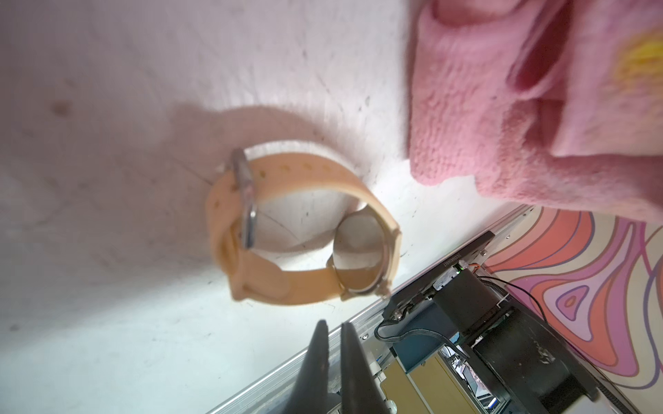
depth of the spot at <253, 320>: 0.119 meters
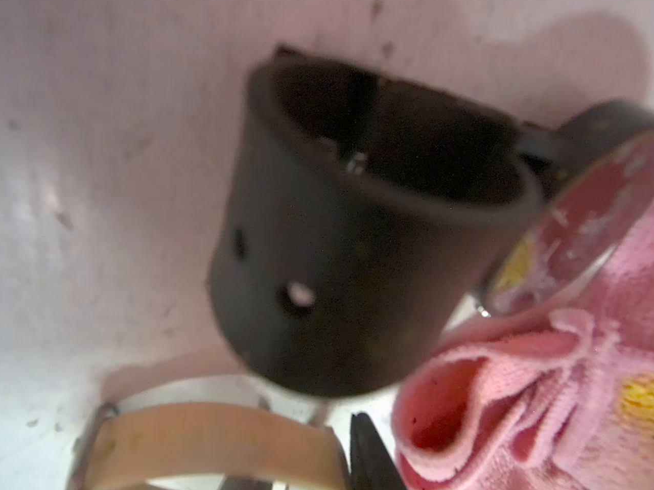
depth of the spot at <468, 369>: 0.100 meters
